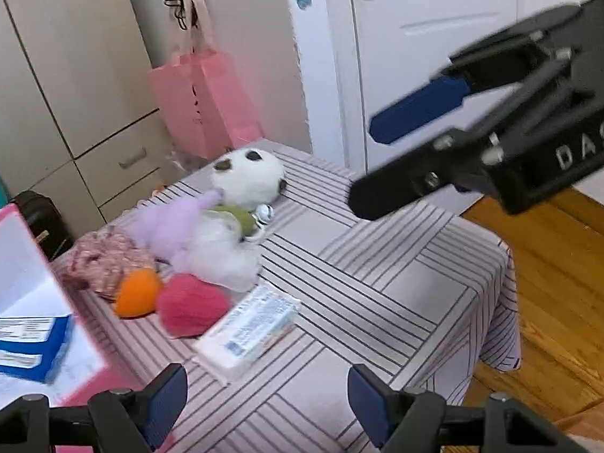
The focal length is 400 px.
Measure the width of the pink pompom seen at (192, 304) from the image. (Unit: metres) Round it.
0.05 metres
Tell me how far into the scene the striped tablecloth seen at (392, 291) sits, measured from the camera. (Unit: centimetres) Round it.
33 centimetres from the camera.
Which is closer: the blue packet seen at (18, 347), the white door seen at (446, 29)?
The blue packet.
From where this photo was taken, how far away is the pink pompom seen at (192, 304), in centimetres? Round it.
I'd estimate 32 centimetres.
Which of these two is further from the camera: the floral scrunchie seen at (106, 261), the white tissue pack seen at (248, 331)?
The floral scrunchie.
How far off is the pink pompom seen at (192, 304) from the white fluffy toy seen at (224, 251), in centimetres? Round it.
roughly 5 centimetres
